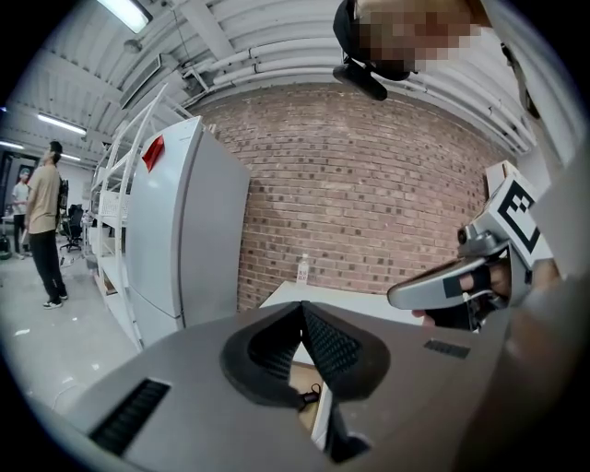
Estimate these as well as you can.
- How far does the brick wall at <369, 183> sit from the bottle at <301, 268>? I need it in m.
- 0.712m.
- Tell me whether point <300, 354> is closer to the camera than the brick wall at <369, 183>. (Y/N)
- Y.
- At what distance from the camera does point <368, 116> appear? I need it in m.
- 0.829m.
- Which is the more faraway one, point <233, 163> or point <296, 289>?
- Point <296, 289>.
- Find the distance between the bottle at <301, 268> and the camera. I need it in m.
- 0.813m.
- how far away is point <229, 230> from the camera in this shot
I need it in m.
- 0.778m.
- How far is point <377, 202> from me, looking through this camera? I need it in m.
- 0.832m.
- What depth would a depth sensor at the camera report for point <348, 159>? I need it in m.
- 0.864m.
